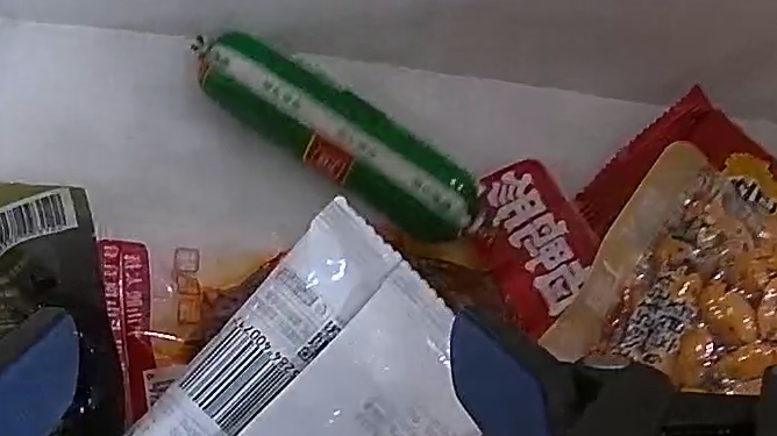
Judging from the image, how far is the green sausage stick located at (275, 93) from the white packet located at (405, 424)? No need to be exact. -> About 10 cm
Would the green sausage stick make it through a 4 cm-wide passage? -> Yes
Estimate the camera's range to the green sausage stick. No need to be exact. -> About 23 cm
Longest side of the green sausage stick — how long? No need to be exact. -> About 9 cm
